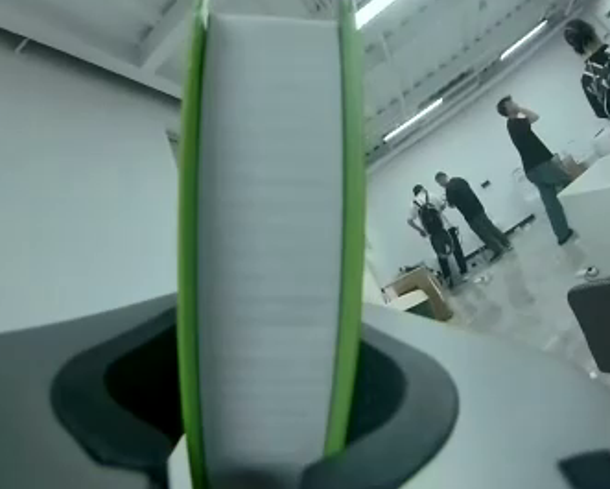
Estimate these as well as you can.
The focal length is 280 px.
Does the point at (89,48) lie farther from the camera than the point at (153,83)? (yes/no) -> No
What distance separates the point at (459,305) from the camera? Answer in a sentence. -> The camera's distance to the point at (459,305) comes out to 3.42 meters.
Compute the depth of the point at (74,111) in camera coordinates. Answer in a sentence. -> The image puts the point at (74,111) at a depth of 1.00 meters.
From the camera, how far is the point at (415,296)? Answer in a sentence. -> In this image, the depth of the point at (415,296) is roughly 2.63 meters.
Depth reading at the point at (148,251)? Tell me briefly. -> The depth of the point at (148,251) is 1.16 meters.
What's the distance between the point at (117,137) and the point at (89,48)? Answer in a sentence. -> As the crow flies, the point at (117,137) to the point at (89,48) is 0.55 meters.
